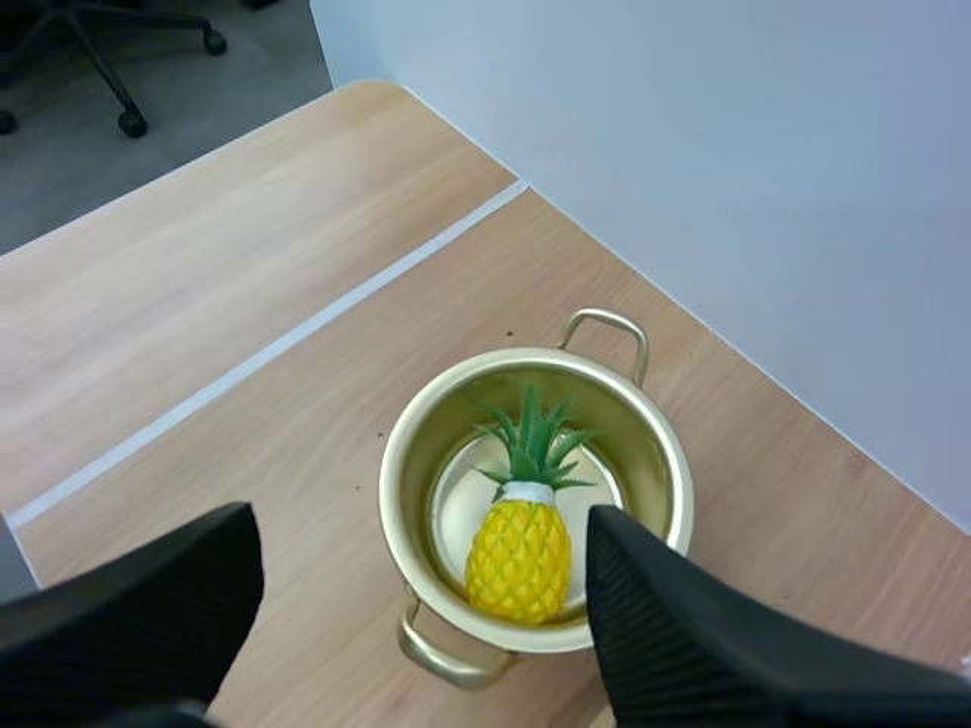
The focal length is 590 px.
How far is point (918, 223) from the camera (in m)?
0.278
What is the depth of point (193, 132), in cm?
152.1
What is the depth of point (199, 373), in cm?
41.7
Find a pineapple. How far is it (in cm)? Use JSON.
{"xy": [518, 567], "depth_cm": 30.1}
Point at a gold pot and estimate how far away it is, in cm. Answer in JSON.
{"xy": [433, 499], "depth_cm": 36.2}
